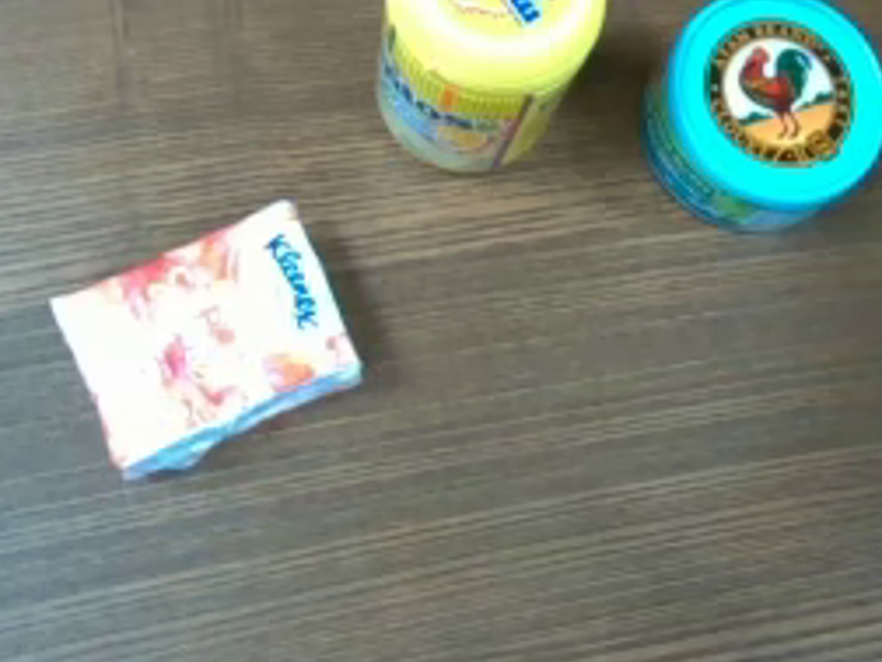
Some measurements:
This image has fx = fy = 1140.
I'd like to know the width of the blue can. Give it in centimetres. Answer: 7.1 centimetres
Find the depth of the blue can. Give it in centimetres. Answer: 35.6 centimetres
